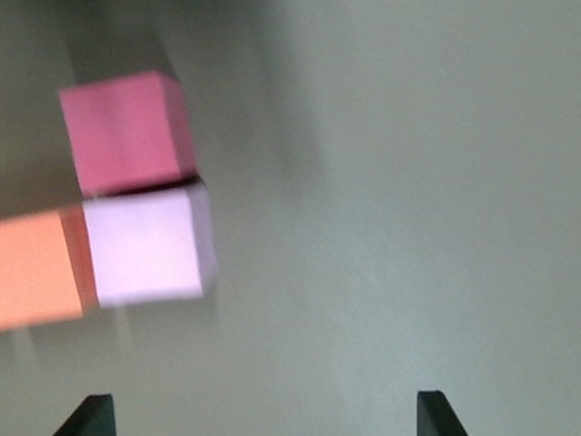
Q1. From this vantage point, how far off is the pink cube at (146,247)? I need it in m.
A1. 0.306 m.

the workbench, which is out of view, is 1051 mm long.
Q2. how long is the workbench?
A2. the workbench is 1051 mm long.

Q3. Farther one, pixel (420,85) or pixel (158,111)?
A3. Pixel (420,85).

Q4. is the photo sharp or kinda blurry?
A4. it's a bit blurry, with soft edges on things.

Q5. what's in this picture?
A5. three blocks, one deep pink, one pale lilac and one orange, sit close together on a plain grey surface, with two dark gripper tips at the bottom edge.

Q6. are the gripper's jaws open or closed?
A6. they're open, with a wide gap between them.

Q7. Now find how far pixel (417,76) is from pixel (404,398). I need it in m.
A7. 0.231 m.

